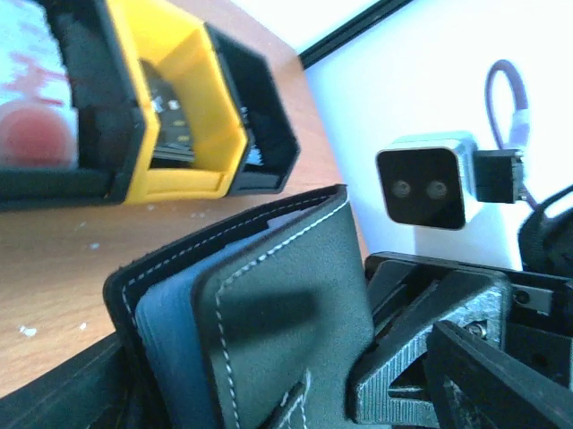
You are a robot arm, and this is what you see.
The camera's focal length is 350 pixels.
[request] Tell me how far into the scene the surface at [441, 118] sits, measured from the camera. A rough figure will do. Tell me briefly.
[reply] It's 738 mm away.
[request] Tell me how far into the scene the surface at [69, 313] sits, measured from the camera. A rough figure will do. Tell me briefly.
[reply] It's 236 mm away.
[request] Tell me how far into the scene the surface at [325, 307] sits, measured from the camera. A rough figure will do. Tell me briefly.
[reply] It's 96 mm away.
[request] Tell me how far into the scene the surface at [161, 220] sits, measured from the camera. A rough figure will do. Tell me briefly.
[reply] It's 330 mm away.
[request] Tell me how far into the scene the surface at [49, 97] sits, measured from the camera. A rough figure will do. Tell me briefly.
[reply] It's 248 mm away.
